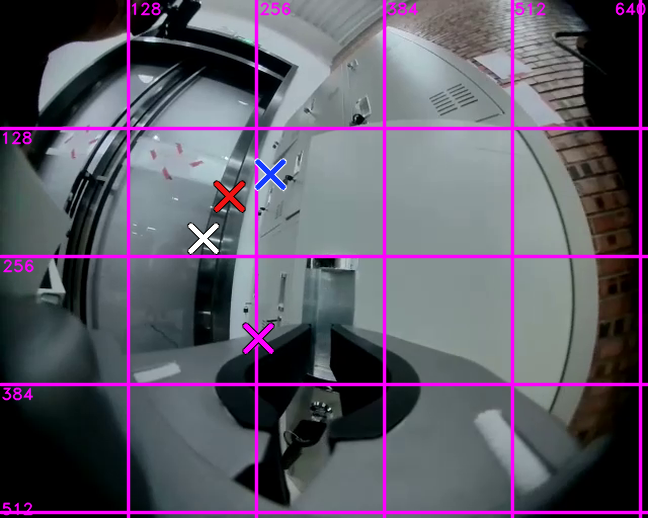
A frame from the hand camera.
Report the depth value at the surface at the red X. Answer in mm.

around 809 millimetres

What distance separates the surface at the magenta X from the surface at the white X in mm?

around 908 millimetres

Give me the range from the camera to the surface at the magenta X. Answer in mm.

around 84 millimetres

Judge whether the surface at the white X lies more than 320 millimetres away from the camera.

yes

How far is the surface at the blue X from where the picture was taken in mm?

around 792 millimetres

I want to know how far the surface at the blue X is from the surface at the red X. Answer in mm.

around 292 millimetres

